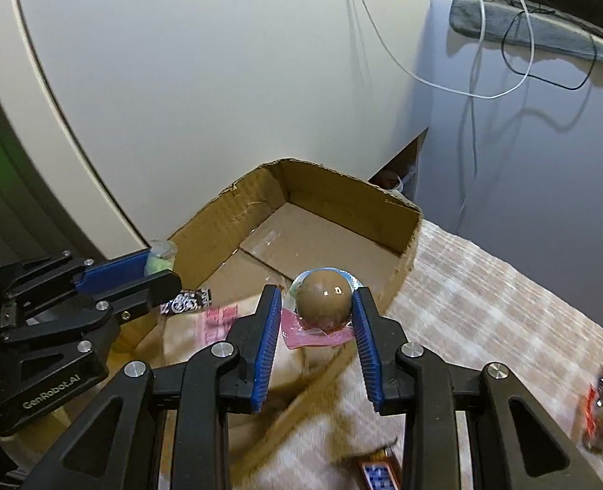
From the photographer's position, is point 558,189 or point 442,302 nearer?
point 442,302

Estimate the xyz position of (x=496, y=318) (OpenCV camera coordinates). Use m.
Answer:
(0.161, 0.065, 0.199)

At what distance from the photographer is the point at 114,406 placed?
0.183 feet

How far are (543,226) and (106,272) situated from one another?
30.82 inches

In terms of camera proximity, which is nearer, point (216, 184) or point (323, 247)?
point (323, 247)

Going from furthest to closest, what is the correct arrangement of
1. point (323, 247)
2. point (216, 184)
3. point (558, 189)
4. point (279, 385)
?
point (558, 189), point (216, 184), point (323, 247), point (279, 385)

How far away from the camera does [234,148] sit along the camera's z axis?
0.296 metres

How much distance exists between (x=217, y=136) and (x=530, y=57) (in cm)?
53.6

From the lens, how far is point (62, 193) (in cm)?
17.8

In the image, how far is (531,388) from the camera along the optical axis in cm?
15.4

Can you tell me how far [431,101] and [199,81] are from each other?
0.545 m

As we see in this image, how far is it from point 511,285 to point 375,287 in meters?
0.128

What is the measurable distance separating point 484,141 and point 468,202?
18.8 cm

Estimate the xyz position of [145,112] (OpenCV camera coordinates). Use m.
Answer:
(-0.137, -0.112, 0.207)

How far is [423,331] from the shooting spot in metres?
0.211

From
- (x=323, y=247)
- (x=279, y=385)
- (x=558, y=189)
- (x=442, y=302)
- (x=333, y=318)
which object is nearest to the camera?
(x=333, y=318)

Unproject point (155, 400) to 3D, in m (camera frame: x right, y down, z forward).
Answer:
(-0.042, 0.045, 0.067)

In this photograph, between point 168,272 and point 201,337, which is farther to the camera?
point 201,337

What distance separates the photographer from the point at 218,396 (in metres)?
0.066

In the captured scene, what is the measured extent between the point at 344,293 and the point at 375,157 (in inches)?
17.51

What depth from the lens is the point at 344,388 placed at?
0.197 m

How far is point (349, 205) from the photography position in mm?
268

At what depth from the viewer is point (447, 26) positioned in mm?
397
